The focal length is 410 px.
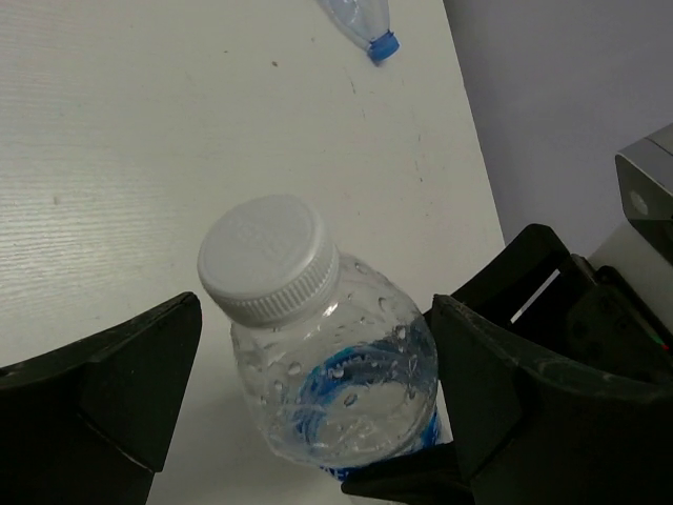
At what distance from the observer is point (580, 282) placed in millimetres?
173

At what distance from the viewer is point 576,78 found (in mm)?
613

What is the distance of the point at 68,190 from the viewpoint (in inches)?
11.24

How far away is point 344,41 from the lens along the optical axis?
50.0cm

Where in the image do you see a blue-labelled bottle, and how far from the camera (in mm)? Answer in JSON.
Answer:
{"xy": [315, 358], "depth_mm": 139}

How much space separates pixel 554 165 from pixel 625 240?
0.560 meters

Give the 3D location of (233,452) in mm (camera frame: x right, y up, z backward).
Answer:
(-76, -158, -329)

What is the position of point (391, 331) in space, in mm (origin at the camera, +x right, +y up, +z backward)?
(22, -26, -143)

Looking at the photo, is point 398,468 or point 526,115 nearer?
point 398,468

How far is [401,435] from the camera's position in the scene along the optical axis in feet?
0.508

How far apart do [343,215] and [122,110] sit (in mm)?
231

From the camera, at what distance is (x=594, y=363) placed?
0.157m

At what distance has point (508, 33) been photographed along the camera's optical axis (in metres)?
0.674

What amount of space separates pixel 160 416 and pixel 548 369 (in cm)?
9.9

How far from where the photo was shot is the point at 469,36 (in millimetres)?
723

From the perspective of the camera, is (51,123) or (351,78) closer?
(51,123)

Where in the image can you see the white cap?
[268,259]

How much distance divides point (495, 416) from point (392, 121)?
49.5 cm

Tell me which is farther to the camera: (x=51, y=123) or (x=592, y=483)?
(x=51, y=123)
